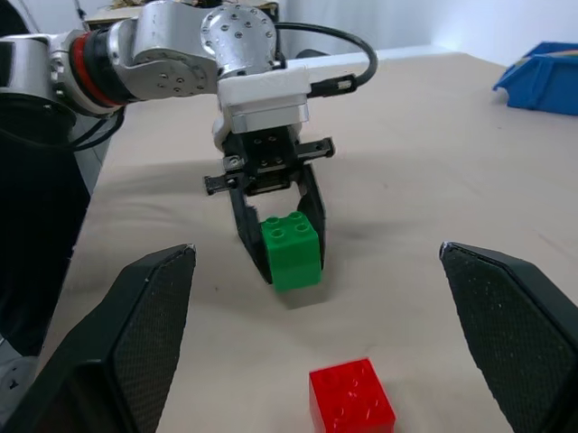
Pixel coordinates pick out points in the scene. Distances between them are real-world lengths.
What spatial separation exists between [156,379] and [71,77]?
295 millimetres

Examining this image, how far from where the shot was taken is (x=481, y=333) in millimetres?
83

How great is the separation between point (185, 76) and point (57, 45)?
0.369 ft

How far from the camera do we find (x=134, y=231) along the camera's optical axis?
0.313 m

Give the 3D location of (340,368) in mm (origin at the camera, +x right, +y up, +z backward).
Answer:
(23, -65, -152)

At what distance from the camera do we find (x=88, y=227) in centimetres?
32.1

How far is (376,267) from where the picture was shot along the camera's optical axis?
0.855 feet

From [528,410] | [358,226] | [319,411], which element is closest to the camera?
[528,410]

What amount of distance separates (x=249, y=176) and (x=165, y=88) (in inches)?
4.01

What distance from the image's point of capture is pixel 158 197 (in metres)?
0.358

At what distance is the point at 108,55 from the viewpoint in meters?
0.270

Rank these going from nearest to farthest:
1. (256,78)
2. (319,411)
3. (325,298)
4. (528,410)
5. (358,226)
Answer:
(528,410)
(319,411)
(256,78)
(325,298)
(358,226)

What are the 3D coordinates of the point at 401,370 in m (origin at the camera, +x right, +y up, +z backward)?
(0.063, -0.084, -0.194)

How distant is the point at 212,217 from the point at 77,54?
0.168 meters

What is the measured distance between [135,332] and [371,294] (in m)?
0.198

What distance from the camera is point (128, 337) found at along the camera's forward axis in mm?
61

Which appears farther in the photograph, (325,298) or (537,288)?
(325,298)

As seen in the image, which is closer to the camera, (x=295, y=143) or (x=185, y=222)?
(x=295, y=143)

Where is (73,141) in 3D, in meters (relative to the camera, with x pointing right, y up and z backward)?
(-0.197, 0.070, -0.330)

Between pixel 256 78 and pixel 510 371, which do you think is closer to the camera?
pixel 510 371

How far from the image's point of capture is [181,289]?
9.1 cm

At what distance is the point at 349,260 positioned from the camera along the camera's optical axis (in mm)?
268

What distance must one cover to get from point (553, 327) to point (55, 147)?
36.5 centimetres
